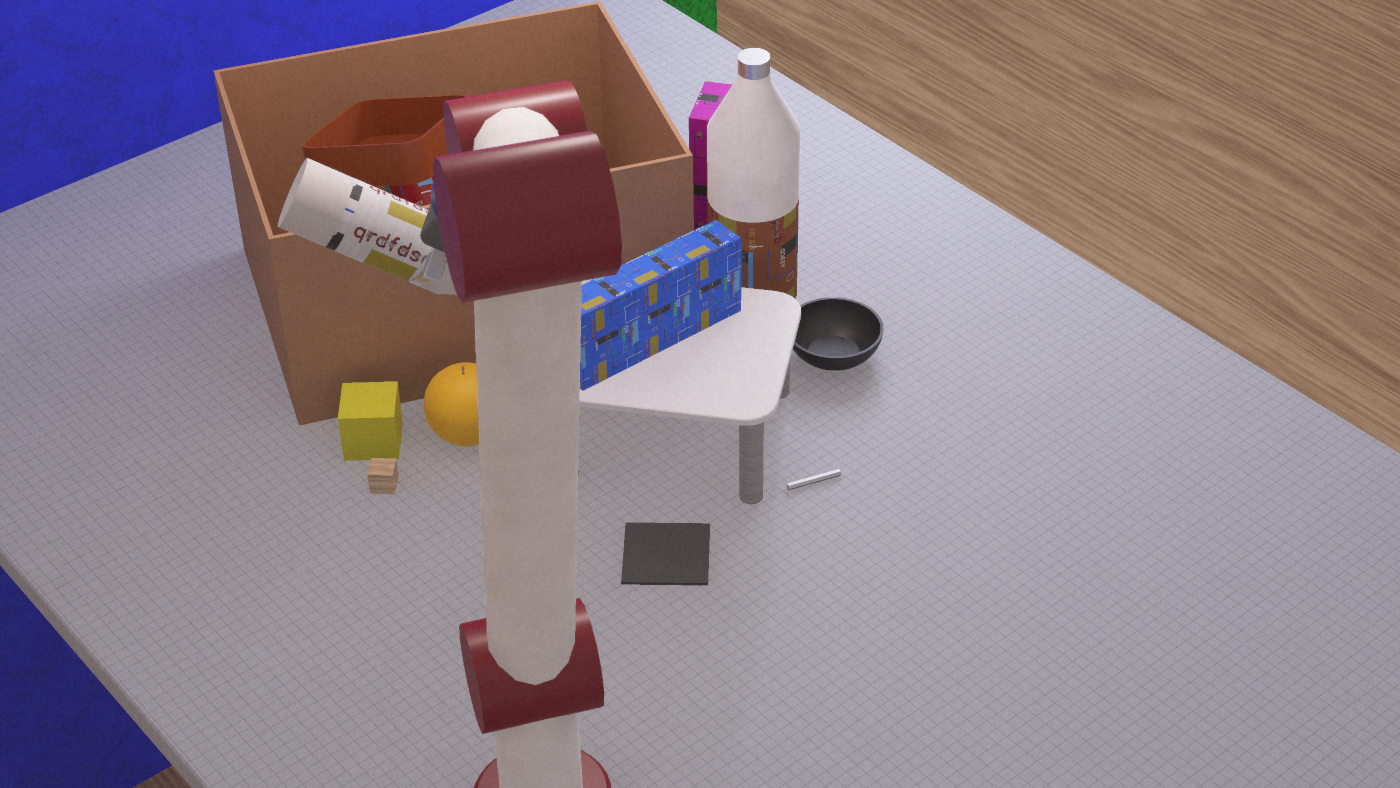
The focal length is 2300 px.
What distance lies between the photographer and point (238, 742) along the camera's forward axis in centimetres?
189.1

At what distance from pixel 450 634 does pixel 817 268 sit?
0.620 meters

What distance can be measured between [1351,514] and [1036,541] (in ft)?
0.956

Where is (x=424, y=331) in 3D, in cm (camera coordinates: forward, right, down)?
(217.6, -26.1, -5.9)

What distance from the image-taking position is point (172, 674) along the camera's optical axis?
195.0 centimetres

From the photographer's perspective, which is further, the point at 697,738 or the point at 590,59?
the point at 590,59

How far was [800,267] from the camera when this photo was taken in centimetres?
238.1

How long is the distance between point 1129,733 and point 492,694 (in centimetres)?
55.5

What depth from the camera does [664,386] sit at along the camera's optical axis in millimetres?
2067

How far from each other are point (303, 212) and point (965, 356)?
740 mm

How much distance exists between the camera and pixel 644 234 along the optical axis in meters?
2.190

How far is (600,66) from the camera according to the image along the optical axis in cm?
241.1

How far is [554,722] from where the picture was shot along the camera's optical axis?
171.0 centimetres

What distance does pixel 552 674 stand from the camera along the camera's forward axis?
65.60 inches

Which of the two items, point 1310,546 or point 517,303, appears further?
point 1310,546

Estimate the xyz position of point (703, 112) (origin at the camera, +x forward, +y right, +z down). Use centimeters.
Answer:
(224.8, 0.3, -27.6)

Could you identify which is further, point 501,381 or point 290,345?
point 290,345

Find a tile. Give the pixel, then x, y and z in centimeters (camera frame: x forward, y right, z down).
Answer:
[666,554], at (205.1, -3.0, 14.3)
